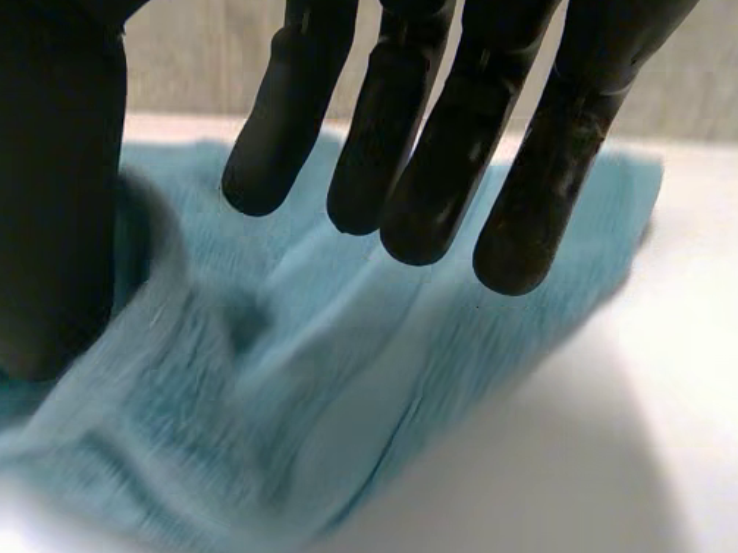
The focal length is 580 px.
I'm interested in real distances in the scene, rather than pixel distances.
the spot at pixel <691, 126> distance from the spot at pixel <226, 97> - 523 millimeters
measured depth of the spot at pixel <725, 37> - 589 millimeters
shallower of the spot at pixel <722, 21> and the spot at pixel <197, 30> - the spot at pixel <722, 21>
the spot at pixel <213, 13> depth estimate - 663 millimeters
depth at the spot at pixel <719, 88> - 608 millimeters
